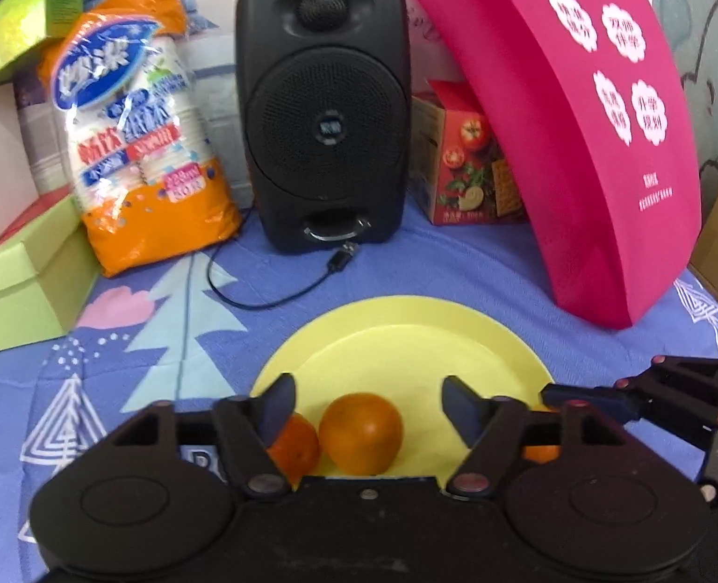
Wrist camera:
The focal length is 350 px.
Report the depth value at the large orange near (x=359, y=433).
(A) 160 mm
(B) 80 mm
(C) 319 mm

(A)

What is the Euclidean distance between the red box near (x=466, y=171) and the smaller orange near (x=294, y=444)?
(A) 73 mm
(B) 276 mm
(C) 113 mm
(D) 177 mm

(B)

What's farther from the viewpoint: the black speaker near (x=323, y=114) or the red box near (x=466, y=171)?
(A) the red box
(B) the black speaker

(A)

